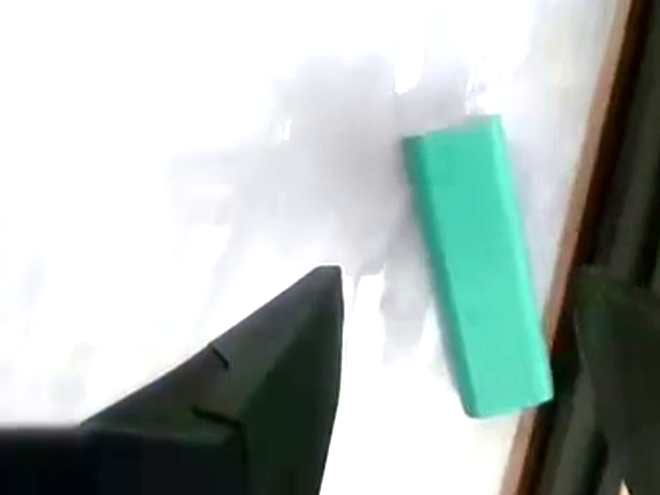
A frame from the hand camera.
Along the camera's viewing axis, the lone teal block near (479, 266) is 17 centimeters out.
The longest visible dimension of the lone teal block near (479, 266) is 8 centimeters.
